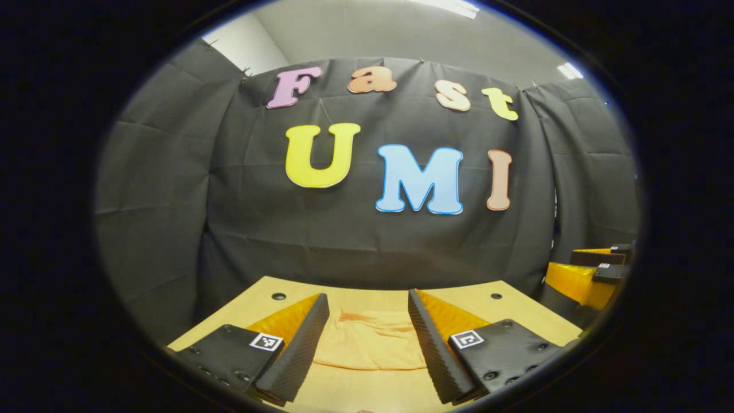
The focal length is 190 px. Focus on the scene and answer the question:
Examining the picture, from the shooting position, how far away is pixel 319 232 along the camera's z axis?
741 mm

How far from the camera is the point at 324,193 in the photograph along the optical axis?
2.443 feet

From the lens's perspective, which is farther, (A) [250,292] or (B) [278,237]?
(B) [278,237]

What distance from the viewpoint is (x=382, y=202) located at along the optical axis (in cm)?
72.7

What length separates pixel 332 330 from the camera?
0.41 metres

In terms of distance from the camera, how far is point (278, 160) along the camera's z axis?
0.75 m

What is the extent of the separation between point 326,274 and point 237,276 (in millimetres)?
508

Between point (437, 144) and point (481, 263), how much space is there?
0.65 metres

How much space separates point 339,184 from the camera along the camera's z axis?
2.443ft

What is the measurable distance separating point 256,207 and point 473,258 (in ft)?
3.37

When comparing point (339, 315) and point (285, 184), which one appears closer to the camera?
point (339, 315)

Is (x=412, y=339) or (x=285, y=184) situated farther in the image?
(x=285, y=184)

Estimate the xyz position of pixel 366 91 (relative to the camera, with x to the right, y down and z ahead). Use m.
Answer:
(-0.006, -0.674, 0.732)

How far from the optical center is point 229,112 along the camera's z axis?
0.74 metres

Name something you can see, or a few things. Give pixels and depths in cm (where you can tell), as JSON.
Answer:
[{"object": "black cloth wall", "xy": [367, 241], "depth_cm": 73.9}, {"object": "wooden table", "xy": [516, 310]}, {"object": "pale orange shirt", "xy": [370, 341], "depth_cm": 37.2}]

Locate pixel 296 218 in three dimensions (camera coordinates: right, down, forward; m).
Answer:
(-0.302, 0.036, 0.742)

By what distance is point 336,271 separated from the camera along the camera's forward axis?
738mm

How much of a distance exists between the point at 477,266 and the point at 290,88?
4.728 ft
